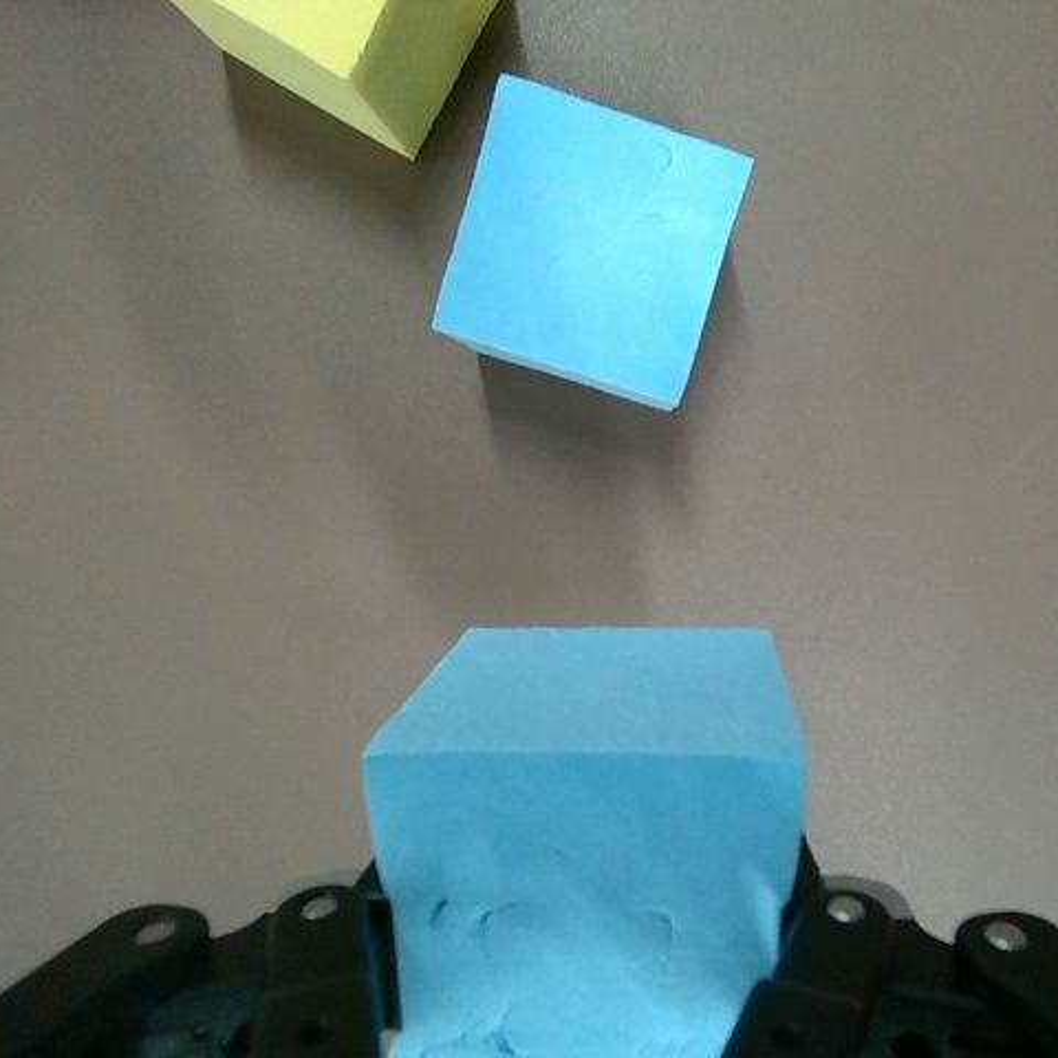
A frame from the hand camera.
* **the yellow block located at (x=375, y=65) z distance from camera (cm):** 19.7
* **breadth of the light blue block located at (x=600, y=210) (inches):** 2.3
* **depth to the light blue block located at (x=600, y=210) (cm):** 19.5
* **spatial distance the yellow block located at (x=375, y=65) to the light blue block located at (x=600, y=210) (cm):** 6.3
